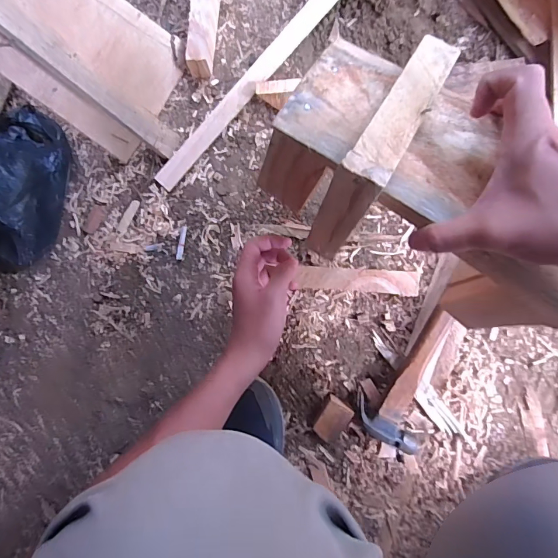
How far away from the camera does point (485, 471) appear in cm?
54.8

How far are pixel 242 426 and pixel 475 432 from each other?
299mm

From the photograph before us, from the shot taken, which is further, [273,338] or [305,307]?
[305,307]

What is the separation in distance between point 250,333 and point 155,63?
1.247 feet

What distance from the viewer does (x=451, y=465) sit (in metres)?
0.55

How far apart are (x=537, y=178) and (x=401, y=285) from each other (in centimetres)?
28.2

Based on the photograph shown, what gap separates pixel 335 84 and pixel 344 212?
10.1 centimetres

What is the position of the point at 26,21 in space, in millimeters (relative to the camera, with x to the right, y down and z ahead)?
(-243, -248, 352)

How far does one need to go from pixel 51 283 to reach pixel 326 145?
461 mm

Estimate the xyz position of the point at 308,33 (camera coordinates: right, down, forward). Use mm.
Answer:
(37, -330, 521)

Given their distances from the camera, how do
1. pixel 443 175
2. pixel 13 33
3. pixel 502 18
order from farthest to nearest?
pixel 502 18, pixel 13 33, pixel 443 175

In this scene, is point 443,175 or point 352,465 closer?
point 443,175

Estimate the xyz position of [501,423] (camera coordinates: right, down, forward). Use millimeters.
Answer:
(281, 182, 551)

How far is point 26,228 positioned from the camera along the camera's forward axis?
53.2 centimetres

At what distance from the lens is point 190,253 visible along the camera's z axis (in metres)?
0.56

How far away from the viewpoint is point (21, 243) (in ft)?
1.76

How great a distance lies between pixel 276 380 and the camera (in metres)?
0.55

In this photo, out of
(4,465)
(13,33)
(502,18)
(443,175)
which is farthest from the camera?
(4,465)

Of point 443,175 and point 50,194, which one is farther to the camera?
point 50,194

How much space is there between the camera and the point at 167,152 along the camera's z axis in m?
0.53

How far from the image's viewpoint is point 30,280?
0.57 metres

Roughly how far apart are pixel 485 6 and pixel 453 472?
599mm

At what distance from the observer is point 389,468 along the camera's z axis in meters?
0.55
